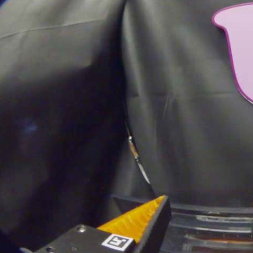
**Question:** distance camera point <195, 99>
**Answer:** 36.3cm

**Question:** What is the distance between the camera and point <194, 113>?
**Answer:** 37.3cm

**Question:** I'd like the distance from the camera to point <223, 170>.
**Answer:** 35.5cm

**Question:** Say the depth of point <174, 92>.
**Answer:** 38.3cm

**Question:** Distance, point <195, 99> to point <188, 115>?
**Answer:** 4.8cm

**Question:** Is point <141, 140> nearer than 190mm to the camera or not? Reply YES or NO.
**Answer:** NO

